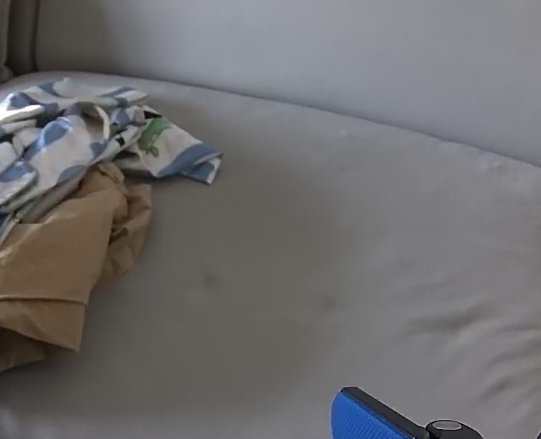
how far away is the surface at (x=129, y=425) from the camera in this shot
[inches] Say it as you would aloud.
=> Thirteen inches.
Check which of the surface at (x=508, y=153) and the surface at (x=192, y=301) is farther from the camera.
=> The surface at (x=508, y=153).
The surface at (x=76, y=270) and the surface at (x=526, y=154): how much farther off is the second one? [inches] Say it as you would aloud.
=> Ten inches.
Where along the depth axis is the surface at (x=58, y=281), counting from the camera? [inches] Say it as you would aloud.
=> Fourteen inches.
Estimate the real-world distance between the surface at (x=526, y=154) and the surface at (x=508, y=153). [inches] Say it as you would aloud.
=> One inch.
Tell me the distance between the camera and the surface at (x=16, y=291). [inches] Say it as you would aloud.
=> Thirteen inches.
